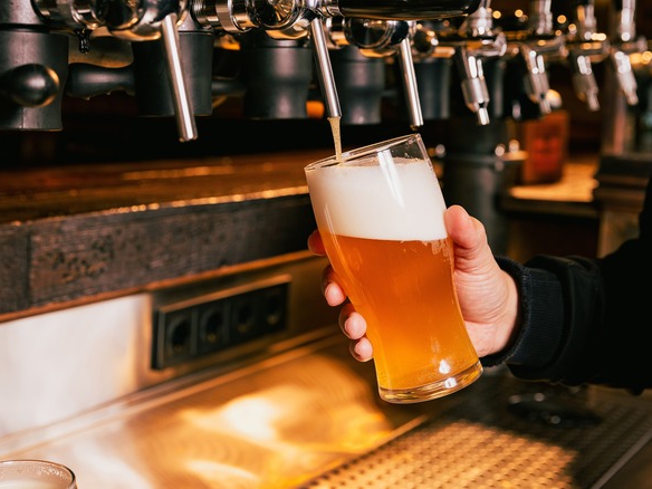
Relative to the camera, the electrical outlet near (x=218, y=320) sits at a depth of 1.60 m.
